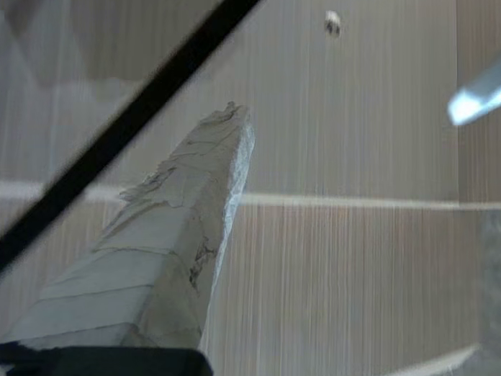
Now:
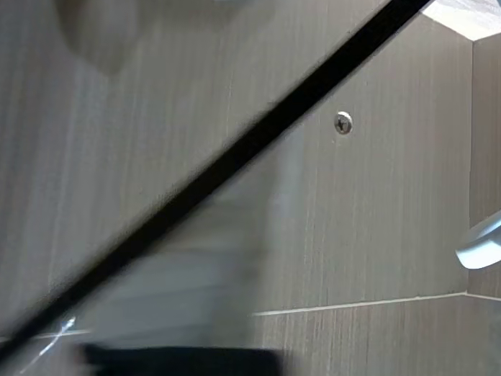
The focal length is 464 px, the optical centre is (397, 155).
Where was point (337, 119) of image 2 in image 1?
[326, 22]
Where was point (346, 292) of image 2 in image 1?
[341, 188]
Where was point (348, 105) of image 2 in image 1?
[335, 8]
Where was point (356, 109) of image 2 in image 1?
[344, 14]
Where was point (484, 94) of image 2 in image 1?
[467, 12]
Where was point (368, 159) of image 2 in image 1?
[357, 62]
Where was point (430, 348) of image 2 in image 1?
[425, 260]
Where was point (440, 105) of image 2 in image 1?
[425, 20]
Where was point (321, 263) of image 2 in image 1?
[316, 157]
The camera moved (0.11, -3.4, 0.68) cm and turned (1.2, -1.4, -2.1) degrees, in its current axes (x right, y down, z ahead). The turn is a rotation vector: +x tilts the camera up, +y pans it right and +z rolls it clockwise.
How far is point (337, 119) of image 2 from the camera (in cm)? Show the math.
In image 1: (326, 22)
Lens distortion: small
Without the rotation = (326, 22) rotated by (-1.2, 1.4, 2.1) degrees = (343, 31)
Parallax in y = 31 - 119 = -88 px
Pixels from centre = 31 - 155 = -124 px
Depth = (focal length * move down - pixels from centre * move ahead) / parallax = (464 * (-3.4) - (-124) * 0.68) / (-88) = (-1577.6 - (-84.32)) / (-88) = -1493.28 / (-88) = 17.0 cm
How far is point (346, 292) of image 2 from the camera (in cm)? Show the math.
In image 1: (341, 188)
Lens distortion: small
Without the rotation = (341, 188) rotated by (-1.2, 1.4, 2.1) degrees = (351, 196)
Parallax in y = 196 - 292 = -96 px
Pixels from centre = 196 - 155 = 41 px
Depth = (focal length * move down - pixels from centre * move ahead) / parallax = (464 * (-3.4) - 41 * 0.68) / (-96) = (-1577.6 - 27.88) / (-96) = -1605.48 / (-96) = 16.7 cm
